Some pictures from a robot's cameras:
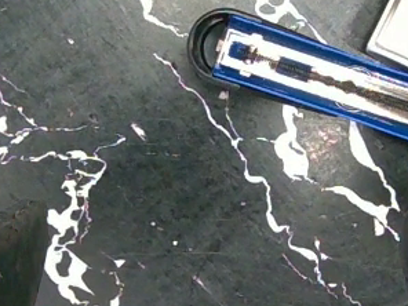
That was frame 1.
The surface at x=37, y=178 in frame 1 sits 24.7 centimetres from the camera.
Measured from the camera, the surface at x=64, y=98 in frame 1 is 24.1 centimetres away.
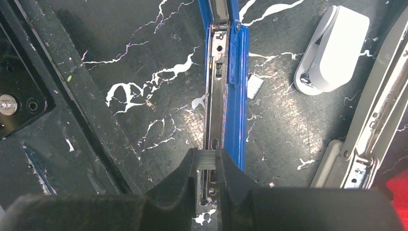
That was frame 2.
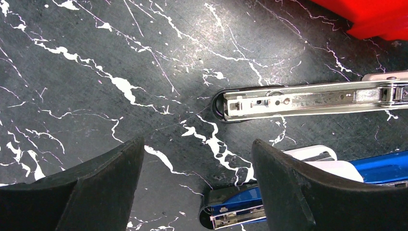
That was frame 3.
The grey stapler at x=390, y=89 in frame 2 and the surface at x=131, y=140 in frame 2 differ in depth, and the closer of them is the grey stapler at x=390, y=89 in frame 2.
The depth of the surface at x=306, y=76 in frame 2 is 18.1 centimetres.
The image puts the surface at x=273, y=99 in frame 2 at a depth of 19.7 centimetres.
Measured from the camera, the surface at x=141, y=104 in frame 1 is 24.2 centimetres away.
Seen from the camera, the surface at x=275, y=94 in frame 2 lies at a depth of 19.6 centimetres.
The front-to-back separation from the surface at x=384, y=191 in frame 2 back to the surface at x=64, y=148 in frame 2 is 4.1 centimetres.
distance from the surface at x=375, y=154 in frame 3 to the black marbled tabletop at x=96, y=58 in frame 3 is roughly 27.5 centimetres
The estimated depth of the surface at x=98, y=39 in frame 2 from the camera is 21.1 centimetres.
